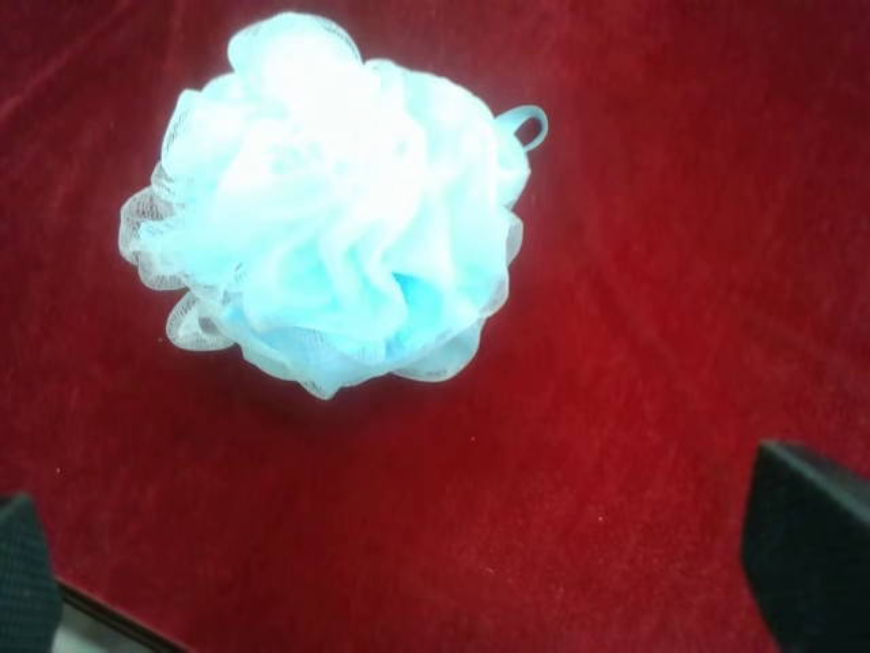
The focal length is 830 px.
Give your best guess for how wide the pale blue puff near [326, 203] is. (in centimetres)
13.4 centimeters.
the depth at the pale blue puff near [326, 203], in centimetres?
26.9 centimeters.
